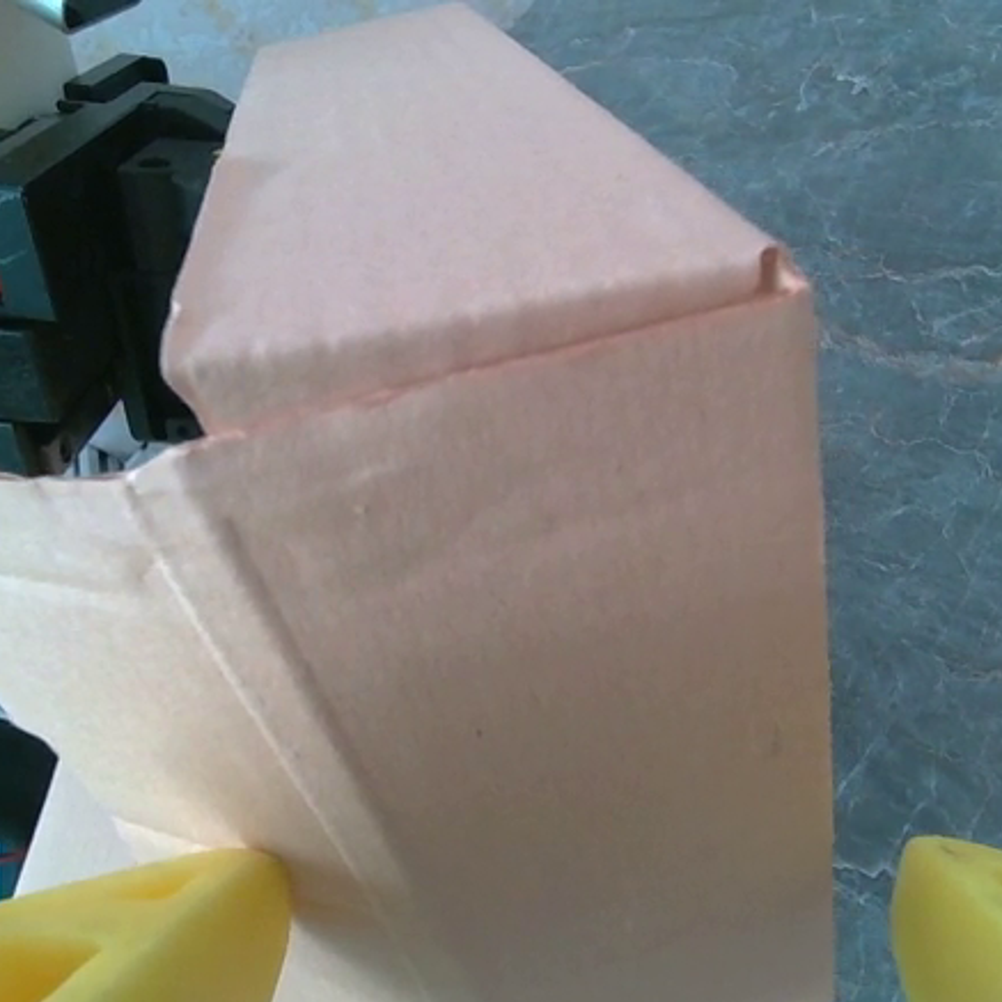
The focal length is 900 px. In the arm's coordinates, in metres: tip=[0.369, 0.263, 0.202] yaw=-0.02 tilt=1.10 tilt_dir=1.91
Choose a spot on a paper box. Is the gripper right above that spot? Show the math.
Paper box: at (455, 636)
Where the gripper would land: (588, 880)
Error right in the image ≈ 0.009 m (as if seen from straight overhead; perspective puts the point's pixel left of the landing spot)
Error up in the image ≈ 0.013 m
Image right, in the arm's axes = (cos(yaw), sin(yaw)) = (cos(-0.02), sin(-0.02)) = (1.000, -0.020)
Image up, in the arm's axes = (-sin(yaw), cos(yaw)) = (0.020, 1.000)
Move = error right × image right + error up × image up = 0.009 × (1.000, -0.020) + 0.013 × (0.020, 1.000) = (0.009, 0.013) m
New position = tip + move = (0.369, 0.263) + (0.009, 0.013) = (0.378, 0.276) m
Length of the move = √(0.009² + 0.013²) = 0.016 m
Lined up (within 0.02 m)? 0.016 < 0.02, so yes
